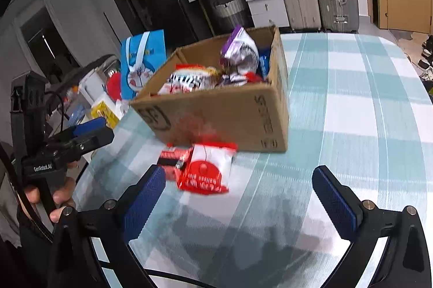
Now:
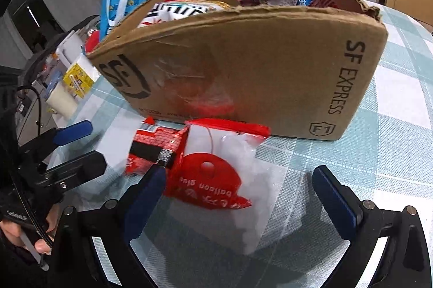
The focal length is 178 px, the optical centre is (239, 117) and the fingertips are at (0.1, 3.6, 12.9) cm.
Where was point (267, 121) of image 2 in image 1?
[236, 141]
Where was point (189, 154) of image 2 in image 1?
[193, 161]
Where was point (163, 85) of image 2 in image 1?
[178, 123]
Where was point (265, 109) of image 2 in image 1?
[234, 134]
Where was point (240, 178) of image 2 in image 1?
[221, 173]
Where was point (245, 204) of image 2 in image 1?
[224, 188]
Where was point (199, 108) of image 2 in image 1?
[199, 136]
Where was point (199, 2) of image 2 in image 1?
[197, 70]
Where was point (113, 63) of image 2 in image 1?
[148, 109]
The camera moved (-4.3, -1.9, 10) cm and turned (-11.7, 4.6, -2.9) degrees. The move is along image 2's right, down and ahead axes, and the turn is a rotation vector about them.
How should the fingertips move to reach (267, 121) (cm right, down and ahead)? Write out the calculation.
Match in image 1: (236, 141)
Lens distortion: small
Corrected for the turn = (236, 141) rotated by (11.7, -4.6, 2.9) degrees = (221, 104)
Shift in x = 221 - 267 = -46 px
Pixels from centre = 221 - 239 = -18 px
Depth = (focal length * move right - pixels from centre * move ahead) / shift = (178 * (-4.3) - (-18) * 10) / (-46) = (-765.4 - (-180)) / (-46) = -585.4 / (-46) = 12.7 cm
Right of the camera = (x - centre x) * depth / focal length = (267 - 239) * 12.7 / 178 = 2.0 cm
Down from the camera = (y - centre y) * depth / focal length = (121 - 117) * 12.7 / 178 = 0.3 cm
Offset = (right, down, depth) - fingertips = (2.0, 0.3, 12.7) - (0.1, 3.6, 12.9) = (1.9, -3.3, -0.2) cm
Between the fingers? no
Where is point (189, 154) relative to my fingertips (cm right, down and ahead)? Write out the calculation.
Match in image 1: (193, 161)
Lens distortion: too large to triangulate
Depth by eye ≈ 12.6 cm
Right of the camera ≈ -3.7 cm
Down from the camera ≈ 2.8 cm
Offset = (right, down, depth) - fingertips = (-3.7, 2.8, 12.6) - (0.1, 3.6, 12.9) = (-3.8, -0.8, -0.3) cm
Between the fingers? maybe
